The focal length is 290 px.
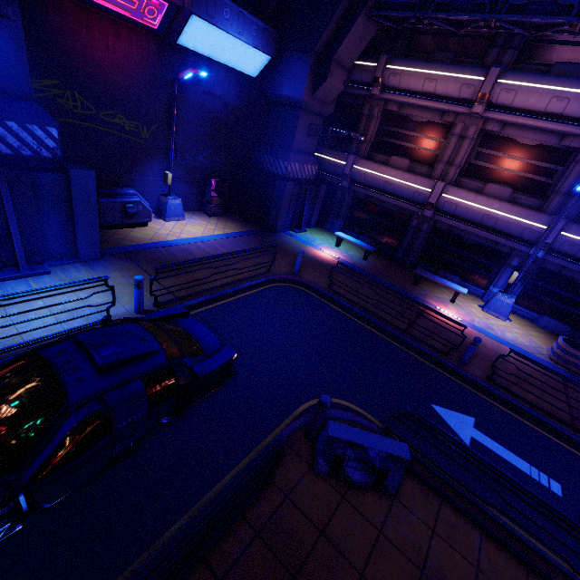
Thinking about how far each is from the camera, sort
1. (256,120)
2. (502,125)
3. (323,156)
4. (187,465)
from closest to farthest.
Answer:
(187,465), (502,125), (256,120), (323,156)

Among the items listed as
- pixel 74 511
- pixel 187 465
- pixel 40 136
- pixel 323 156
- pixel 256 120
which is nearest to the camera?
pixel 74 511

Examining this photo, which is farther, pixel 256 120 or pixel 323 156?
pixel 323 156

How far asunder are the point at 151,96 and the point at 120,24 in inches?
86.7

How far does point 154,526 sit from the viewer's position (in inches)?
164

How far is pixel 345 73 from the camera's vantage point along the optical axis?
1430 centimetres

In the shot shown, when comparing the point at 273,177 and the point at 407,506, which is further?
the point at 273,177

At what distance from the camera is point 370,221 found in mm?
18031

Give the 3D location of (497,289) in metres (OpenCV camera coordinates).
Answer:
(10.31, -0.02, 14.44)

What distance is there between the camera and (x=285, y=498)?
186 inches

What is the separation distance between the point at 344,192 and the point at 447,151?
18.9ft

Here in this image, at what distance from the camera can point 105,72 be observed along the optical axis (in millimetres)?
10359

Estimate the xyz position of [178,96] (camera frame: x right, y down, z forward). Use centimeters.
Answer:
(-482, -841, 1260)

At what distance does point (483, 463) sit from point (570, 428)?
5674 millimetres

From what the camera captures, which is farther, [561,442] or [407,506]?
[561,442]

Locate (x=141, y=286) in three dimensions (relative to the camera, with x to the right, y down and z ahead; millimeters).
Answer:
(-3744, -80, 7328)

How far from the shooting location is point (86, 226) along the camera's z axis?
8703mm

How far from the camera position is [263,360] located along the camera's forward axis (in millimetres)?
7609

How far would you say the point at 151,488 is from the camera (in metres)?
4.55

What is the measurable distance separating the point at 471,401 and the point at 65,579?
9192 millimetres

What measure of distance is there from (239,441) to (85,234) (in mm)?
7678

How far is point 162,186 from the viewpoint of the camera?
45.8 feet

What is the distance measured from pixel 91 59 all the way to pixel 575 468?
18596mm
